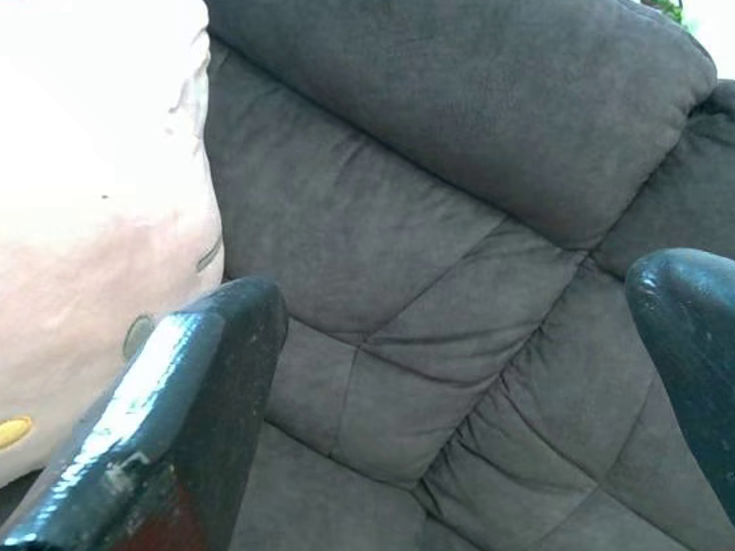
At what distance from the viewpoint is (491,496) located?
22.39 inches

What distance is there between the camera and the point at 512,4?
453 mm

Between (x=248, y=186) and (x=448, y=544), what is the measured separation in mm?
426

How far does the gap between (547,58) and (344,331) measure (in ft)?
1.01

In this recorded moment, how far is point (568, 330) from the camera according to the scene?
534mm

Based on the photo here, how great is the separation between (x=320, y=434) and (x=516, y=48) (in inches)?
16.19

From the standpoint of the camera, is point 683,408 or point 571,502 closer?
point 683,408

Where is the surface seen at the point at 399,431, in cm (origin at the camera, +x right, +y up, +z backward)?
(3.4, -16.3, -56.6)

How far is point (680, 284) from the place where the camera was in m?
0.09

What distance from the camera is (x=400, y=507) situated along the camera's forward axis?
580 millimetres

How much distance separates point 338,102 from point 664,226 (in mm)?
322

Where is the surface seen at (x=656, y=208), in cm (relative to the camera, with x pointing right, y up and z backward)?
(26.5, 6.1, -49.4)

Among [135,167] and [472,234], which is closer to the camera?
[135,167]

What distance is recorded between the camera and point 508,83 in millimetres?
466

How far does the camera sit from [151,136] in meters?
0.37

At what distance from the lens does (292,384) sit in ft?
1.81

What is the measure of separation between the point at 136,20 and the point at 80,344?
21.7 centimetres

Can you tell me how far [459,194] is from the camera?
1.729 feet

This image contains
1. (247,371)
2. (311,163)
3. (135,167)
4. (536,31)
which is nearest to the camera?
(247,371)

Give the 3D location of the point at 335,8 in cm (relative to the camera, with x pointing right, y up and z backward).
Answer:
(-2.8, 23.1, -47.3)

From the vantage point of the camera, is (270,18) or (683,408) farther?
(270,18)

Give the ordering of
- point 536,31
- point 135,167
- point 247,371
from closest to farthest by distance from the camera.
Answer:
point 247,371
point 135,167
point 536,31

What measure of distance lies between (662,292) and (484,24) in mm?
428
